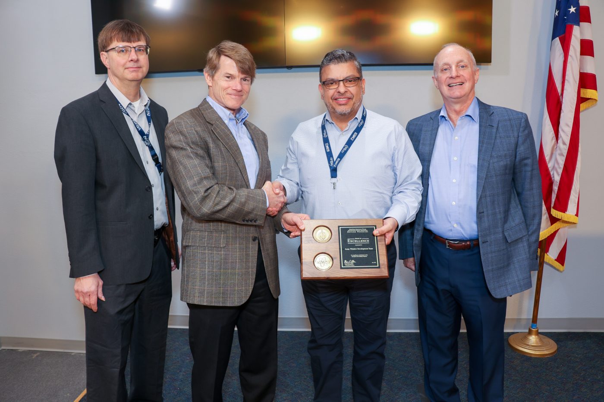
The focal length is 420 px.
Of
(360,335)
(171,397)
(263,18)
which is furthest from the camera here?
(263,18)

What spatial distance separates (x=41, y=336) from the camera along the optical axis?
137 inches

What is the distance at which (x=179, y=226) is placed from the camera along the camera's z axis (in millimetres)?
3416

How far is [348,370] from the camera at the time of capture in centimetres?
279

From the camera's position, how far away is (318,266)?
1.88 metres

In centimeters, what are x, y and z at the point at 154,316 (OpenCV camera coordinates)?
(-76, 60, 217)

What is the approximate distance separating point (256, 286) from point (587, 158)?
9.13 ft

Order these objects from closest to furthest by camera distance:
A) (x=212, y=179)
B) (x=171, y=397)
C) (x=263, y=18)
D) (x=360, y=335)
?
(x=212, y=179) < (x=360, y=335) < (x=171, y=397) < (x=263, y=18)

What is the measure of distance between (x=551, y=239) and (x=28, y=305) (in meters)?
4.19

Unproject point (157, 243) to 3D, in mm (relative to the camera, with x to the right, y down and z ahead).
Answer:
(-729, 216, 2117)

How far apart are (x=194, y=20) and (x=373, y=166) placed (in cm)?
192

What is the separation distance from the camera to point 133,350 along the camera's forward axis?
7.24 feet

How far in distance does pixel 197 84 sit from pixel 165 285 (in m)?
1.74

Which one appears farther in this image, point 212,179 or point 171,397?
point 171,397

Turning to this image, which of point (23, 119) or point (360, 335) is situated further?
point (23, 119)

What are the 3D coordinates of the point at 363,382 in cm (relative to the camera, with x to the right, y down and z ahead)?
(32, 94, 217)

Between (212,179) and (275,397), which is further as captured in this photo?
(275,397)

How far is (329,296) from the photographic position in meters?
2.13

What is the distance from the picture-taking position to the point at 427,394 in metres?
2.35

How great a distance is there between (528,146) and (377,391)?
57.8 inches

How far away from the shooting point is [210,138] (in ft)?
6.17

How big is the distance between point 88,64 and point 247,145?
202 cm

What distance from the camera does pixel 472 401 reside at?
7.27 feet
